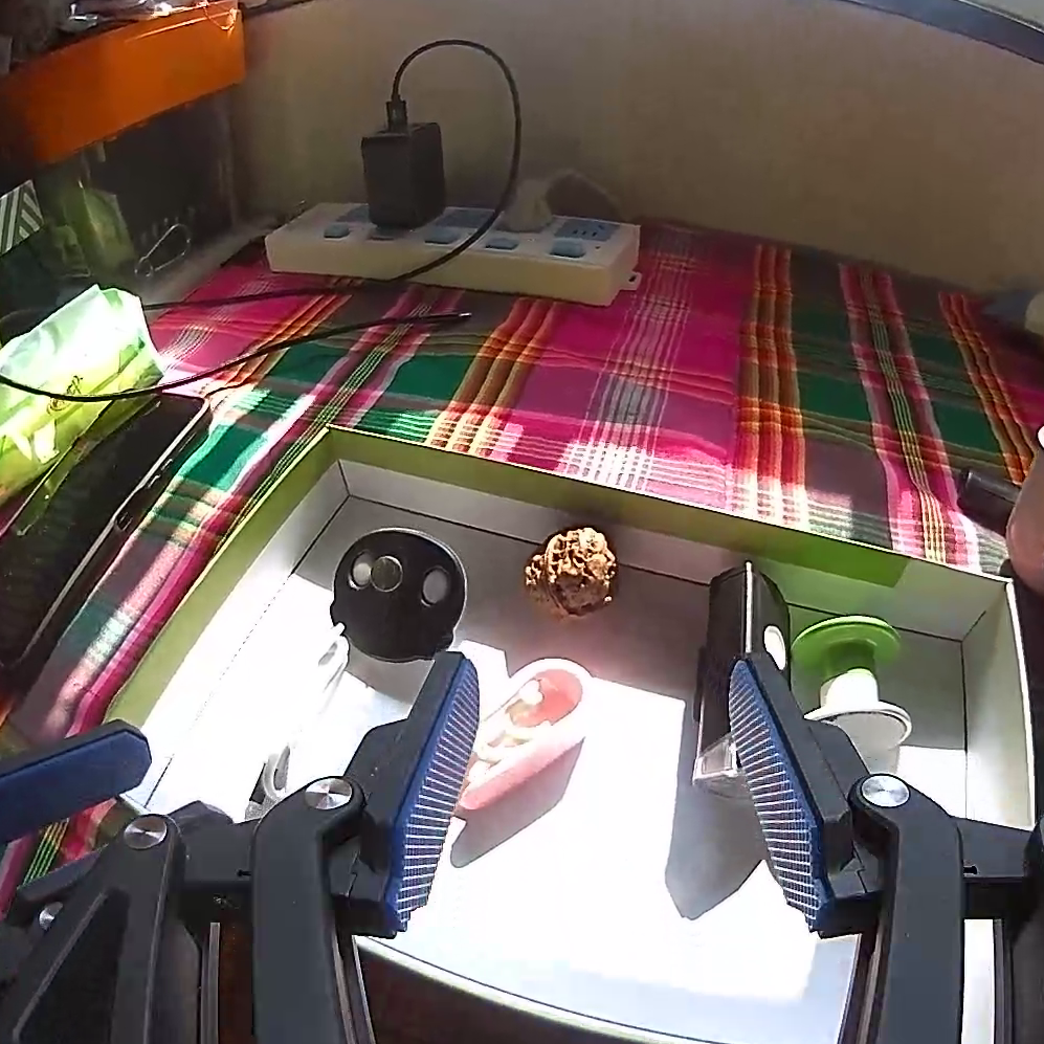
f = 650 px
The round walnut located at [571, 572] — how wide is it in reality? I need it in meters. Return JSON. Answer: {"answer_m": 0.027}
At what distance from the camera does the white power strip located at [571, 260] appear? I need it in meters. Return JSON. Answer: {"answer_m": 0.346}
For this image, determine the depth of the round walnut located at [571, 572]. I need it in meters. Return JSON. Answer: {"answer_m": 0.186}
